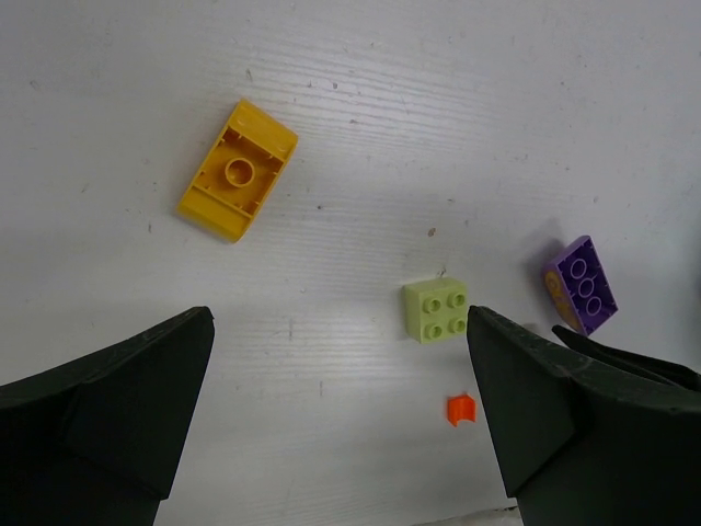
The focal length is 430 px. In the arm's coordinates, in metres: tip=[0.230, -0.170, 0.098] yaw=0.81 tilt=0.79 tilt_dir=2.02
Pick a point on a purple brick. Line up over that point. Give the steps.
Purple brick: at (575, 278)
Spot straight below the gripper: (287, 274)
Gap right in the image ≈ 0.182 m
Gap up in the image ≈ -0.012 m
Image right, in the arm's axes = (cos(yaw), sin(yaw)) = (cos(0.81), sin(0.81)) = (0.689, 0.724)
Image up, in the arm's axes = (-sin(yaw), cos(yaw)) = (-0.724, 0.689)
Move = gap right × image right + gap up × image up = 0.182 × (0.689, 0.724) + (-0.012) × (-0.724, 0.689) = (0.134, 0.123) m
Goal = tip + move = (0.230, -0.170) + (0.134, 0.123) = (0.364, -0.047) m
Distance to move = √(0.134² + 0.123²) = 0.182 m
Already lined up (within 0.02 m)? 0.182 ≥ 0.02, so no
